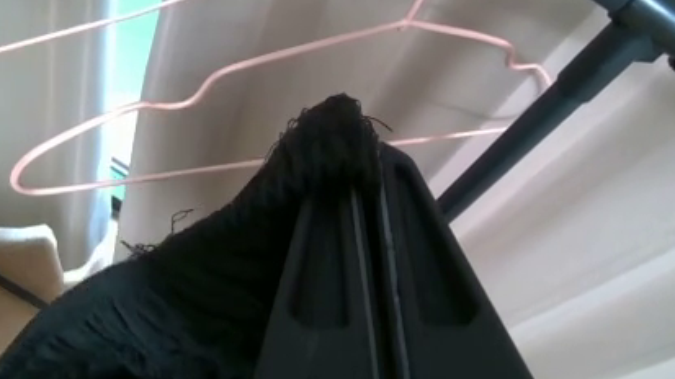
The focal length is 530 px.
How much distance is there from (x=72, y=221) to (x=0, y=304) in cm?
22.9

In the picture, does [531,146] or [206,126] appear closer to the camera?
[531,146]

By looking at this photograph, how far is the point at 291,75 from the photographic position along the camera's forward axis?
2.028ft

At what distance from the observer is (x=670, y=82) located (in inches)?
16.87

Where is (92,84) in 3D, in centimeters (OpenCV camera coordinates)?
(-34.4, -14.8, 72.5)

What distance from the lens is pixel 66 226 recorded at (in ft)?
3.65

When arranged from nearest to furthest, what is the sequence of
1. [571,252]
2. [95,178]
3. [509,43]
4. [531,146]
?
[531,146] < [509,43] < [571,252] < [95,178]

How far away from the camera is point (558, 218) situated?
57.0 cm

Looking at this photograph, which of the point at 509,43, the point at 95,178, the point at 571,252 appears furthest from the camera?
the point at 95,178

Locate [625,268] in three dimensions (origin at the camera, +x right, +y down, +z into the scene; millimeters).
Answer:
(308, 85, 573)

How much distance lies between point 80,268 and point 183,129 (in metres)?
0.62

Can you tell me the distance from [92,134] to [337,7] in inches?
20.55

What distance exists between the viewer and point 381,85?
1.854 ft

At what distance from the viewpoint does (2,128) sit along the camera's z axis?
90.7cm

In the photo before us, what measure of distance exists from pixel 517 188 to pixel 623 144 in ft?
0.39

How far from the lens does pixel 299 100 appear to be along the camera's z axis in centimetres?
64.2

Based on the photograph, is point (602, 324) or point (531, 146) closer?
point (531, 146)

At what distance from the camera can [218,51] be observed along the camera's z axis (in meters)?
0.62

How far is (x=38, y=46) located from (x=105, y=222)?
1.619 feet

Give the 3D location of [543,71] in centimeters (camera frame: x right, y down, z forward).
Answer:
(17.7, -10.3, 45.8)

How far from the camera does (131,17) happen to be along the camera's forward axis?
62.5 cm

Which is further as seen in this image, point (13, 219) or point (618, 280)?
point (13, 219)

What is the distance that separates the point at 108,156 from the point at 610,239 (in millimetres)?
777
